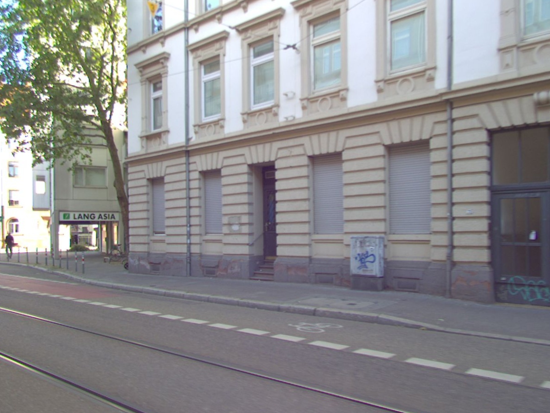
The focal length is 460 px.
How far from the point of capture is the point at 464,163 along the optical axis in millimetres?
10052

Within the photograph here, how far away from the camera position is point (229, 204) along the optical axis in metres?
14.7

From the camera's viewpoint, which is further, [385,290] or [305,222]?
[305,222]

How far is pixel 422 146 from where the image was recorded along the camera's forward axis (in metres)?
11.1

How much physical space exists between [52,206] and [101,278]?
68.1ft

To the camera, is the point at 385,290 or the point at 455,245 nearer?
the point at 455,245

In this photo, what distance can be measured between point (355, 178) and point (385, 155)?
3.04ft

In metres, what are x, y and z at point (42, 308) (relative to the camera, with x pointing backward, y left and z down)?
(-9.59, 4.97, 2.10)

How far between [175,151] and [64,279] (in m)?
7.28

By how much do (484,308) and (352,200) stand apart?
4.05m

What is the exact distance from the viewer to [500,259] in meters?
9.77

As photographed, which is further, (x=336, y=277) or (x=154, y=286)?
(x=154, y=286)

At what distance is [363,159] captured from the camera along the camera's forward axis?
38.4 ft

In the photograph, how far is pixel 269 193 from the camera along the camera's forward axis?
14513mm

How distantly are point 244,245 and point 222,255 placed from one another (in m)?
1.18

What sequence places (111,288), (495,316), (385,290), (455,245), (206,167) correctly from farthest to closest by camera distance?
(206,167) > (111,288) > (385,290) > (455,245) > (495,316)

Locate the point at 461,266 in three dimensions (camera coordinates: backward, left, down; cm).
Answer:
(-1000, -402, 125)

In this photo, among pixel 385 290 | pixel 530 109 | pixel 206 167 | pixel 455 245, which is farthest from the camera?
pixel 206 167

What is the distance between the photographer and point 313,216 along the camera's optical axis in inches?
504

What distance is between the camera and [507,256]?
9.69 meters

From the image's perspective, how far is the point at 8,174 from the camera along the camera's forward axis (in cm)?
5728

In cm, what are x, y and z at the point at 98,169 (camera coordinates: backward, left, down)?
(-3189, 1235, -249)

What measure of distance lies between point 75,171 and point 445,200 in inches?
928
